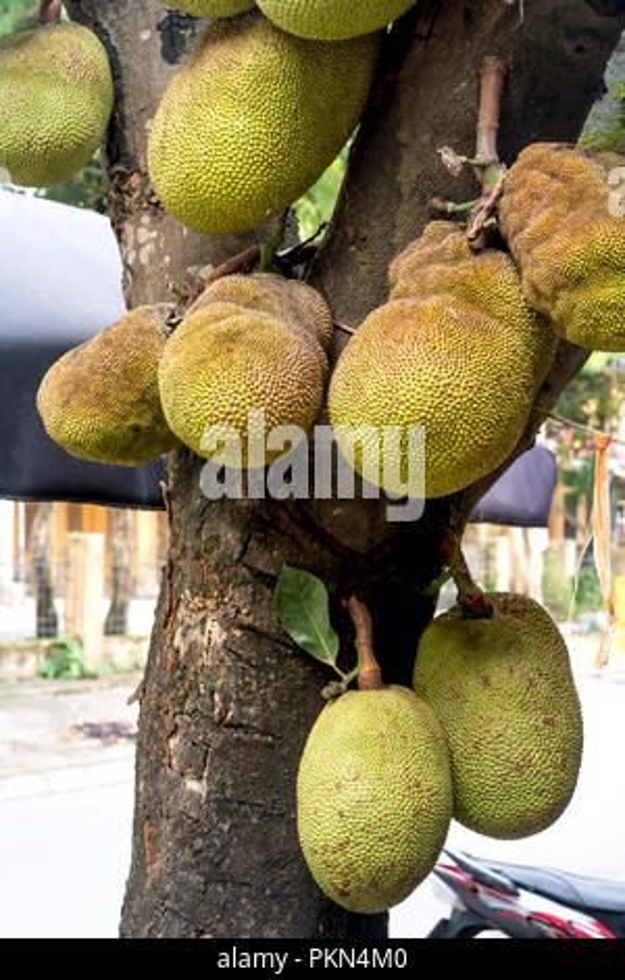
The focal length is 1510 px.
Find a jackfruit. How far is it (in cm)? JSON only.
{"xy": [440, 370], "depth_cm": 150.8}
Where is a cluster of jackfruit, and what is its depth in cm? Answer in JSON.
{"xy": [440, 755], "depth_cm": 174.0}
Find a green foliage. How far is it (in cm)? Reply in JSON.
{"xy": [309, 618], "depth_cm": 185.0}
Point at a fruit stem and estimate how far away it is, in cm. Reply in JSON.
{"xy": [488, 144], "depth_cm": 164.4}
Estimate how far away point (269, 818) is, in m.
1.90
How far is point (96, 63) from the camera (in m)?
2.11
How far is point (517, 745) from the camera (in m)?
1.77
